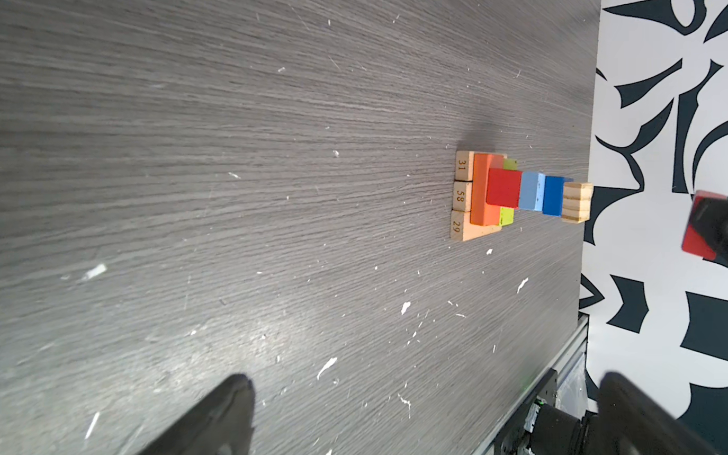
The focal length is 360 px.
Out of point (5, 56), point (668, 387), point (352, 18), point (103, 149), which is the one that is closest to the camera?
point (5, 56)

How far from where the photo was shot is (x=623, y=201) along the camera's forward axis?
61.5 cm

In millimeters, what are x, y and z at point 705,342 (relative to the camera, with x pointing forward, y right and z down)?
(555, 601, 192)

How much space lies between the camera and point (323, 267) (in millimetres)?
226

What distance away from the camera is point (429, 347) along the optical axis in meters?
0.315

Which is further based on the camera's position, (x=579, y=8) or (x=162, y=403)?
(x=579, y=8)

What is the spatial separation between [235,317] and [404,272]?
0.127m

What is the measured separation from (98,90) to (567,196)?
10.93 inches

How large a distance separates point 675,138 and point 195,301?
0.747 meters

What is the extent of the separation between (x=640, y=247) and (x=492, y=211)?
515 mm

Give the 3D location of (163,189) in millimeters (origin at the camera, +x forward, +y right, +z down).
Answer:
(164, -82, -16)

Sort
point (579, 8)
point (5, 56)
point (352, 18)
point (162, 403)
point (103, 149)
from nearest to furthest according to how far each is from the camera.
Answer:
point (5, 56), point (103, 149), point (162, 403), point (352, 18), point (579, 8)

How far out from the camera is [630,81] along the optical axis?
1.882 ft

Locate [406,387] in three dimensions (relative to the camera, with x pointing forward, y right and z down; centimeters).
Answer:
(30.1, 3.8, 12.1)

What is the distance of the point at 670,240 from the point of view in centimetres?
57.0

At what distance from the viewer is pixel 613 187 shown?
623mm

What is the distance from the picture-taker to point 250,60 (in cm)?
17.7

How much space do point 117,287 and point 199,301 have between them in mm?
32

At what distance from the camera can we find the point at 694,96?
51.1 centimetres

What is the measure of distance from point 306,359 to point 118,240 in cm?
11.6

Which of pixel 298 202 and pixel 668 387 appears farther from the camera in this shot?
pixel 668 387

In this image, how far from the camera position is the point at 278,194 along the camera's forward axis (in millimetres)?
198

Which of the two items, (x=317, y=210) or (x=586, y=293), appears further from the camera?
(x=586, y=293)
